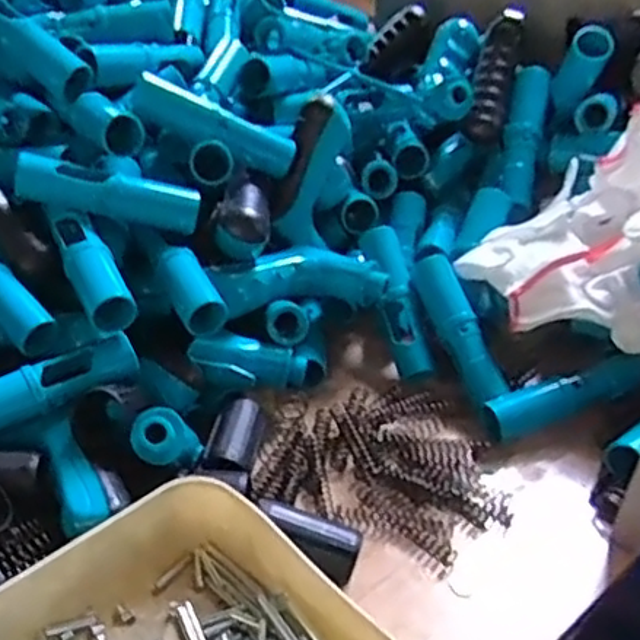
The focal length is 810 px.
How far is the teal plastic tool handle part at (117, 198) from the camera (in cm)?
55.2
